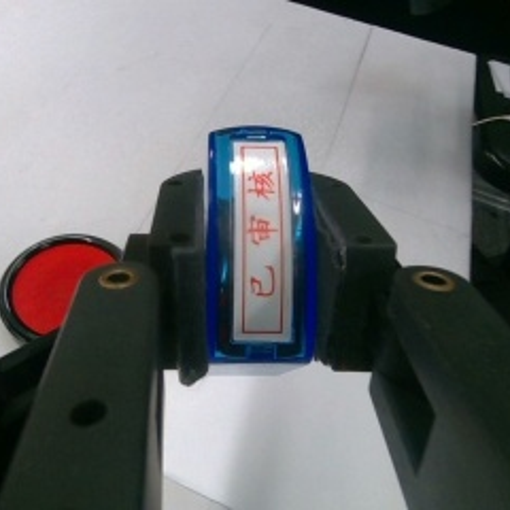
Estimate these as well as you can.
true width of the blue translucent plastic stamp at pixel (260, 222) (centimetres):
1.9
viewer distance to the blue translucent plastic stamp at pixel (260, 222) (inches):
3.1
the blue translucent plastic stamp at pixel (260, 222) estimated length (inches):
1.7
